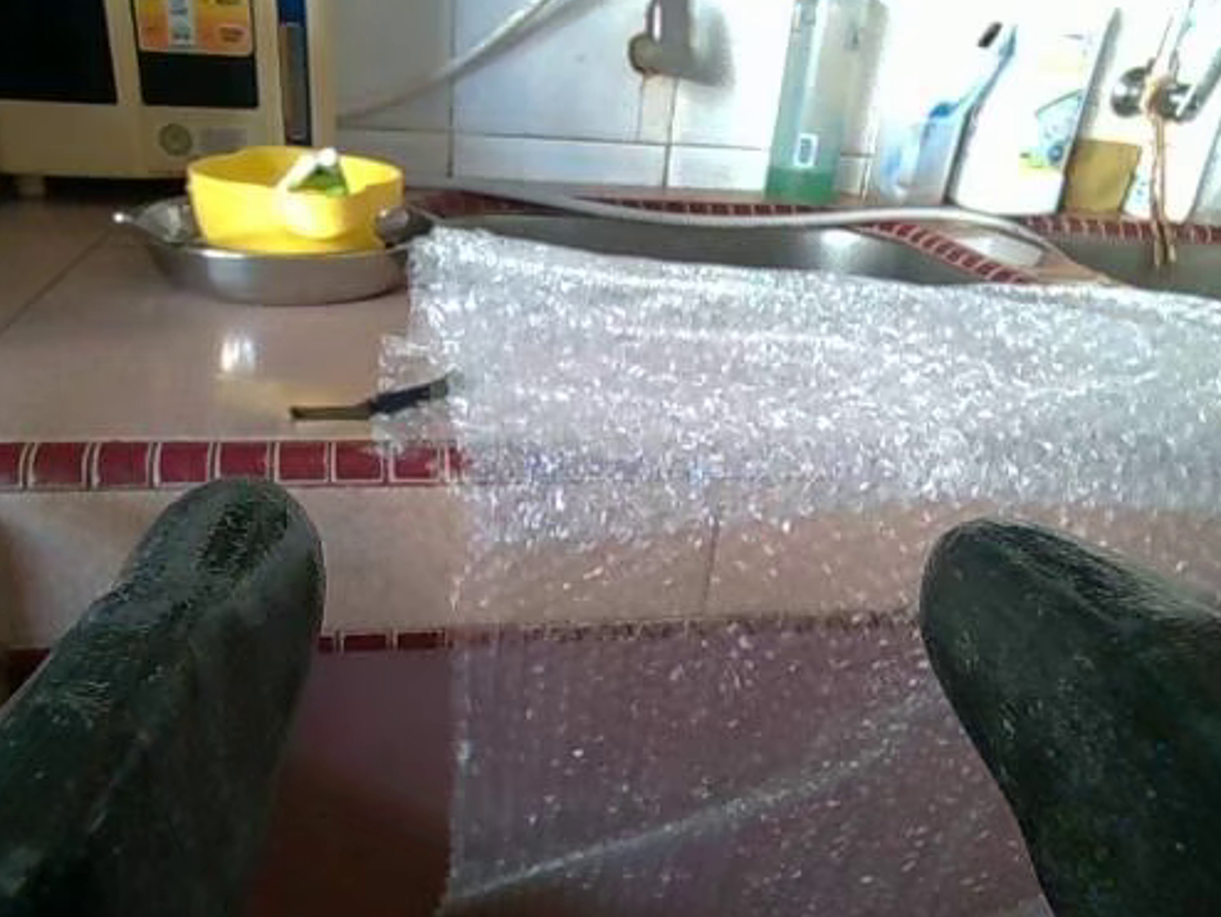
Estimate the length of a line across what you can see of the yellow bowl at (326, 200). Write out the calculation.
Actual size ≈ 10.4 cm
Endpoints: (191, 200), (401, 200)
Apparent size = 401 - 191 = 210 px
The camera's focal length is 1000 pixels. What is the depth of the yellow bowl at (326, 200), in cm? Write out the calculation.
Distance = focal length × actual size / apparent size = 1000 × 10.4 / 210 = 49.5 cm
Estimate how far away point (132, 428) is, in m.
0.359
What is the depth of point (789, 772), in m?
0.460
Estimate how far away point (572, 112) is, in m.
0.855
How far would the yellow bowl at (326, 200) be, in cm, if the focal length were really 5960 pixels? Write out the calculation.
Distance = focal length × actual size / apparent size = 5960 × 10.4 / 210 = 295.2 cm
